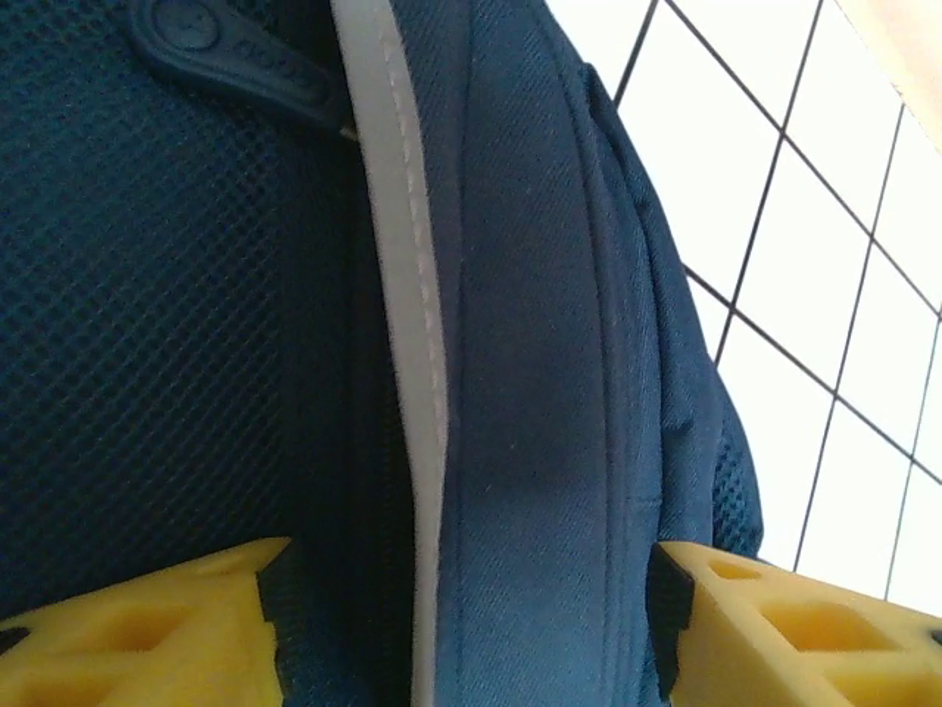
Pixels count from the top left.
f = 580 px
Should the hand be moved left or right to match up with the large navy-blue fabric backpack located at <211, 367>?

left

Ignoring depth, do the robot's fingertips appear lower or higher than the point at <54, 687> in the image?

higher

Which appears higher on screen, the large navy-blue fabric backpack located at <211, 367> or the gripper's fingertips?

the large navy-blue fabric backpack located at <211, 367>

